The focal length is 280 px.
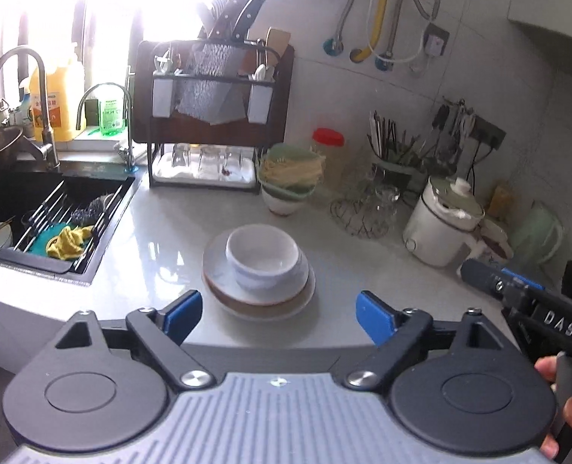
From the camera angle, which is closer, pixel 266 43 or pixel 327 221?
pixel 266 43

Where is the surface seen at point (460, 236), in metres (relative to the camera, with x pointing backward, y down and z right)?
(-0.592, 0.011, 0.420)

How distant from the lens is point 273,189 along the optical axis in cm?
61.8

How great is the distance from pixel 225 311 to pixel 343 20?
2.423 ft

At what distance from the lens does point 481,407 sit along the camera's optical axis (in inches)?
1.61

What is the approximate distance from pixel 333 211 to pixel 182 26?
70.2 cm

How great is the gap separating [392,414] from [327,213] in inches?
27.88

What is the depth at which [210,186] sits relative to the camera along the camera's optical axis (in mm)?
711

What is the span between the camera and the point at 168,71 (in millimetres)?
509

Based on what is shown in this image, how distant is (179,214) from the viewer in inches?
24.19

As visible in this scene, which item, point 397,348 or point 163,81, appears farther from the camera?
point 163,81

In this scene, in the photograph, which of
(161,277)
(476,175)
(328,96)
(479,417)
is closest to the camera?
(479,417)

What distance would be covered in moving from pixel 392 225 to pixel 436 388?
77.4cm

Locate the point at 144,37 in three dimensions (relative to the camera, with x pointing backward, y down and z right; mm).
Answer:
(-648, -608, -439)

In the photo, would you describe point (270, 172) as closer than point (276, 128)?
Yes

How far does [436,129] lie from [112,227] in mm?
958

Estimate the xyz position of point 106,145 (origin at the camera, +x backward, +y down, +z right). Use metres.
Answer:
(-0.740, -0.273, -0.567)

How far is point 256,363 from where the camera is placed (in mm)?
430

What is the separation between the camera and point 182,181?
68.5cm

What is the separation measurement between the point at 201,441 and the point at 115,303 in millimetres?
463

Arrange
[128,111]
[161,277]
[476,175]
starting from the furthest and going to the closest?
1. [476,175]
2. [128,111]
3. [161,277]

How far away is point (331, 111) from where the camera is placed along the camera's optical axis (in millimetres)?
769

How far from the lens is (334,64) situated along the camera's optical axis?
681mm
